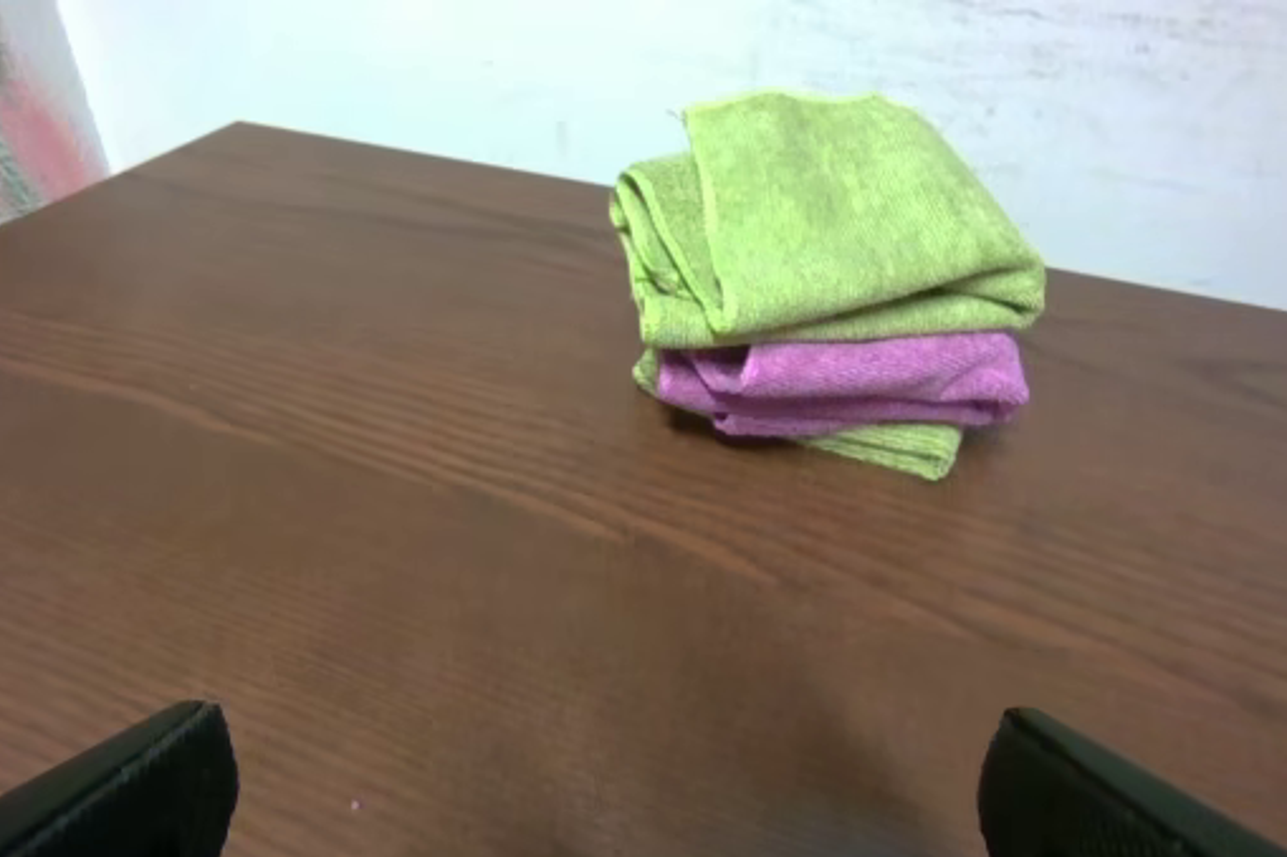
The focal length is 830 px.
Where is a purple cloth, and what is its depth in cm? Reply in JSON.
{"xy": [787, 388], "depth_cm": 32.0}
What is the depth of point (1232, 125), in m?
0.502
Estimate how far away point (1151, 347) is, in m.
0.473
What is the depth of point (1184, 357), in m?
0.467
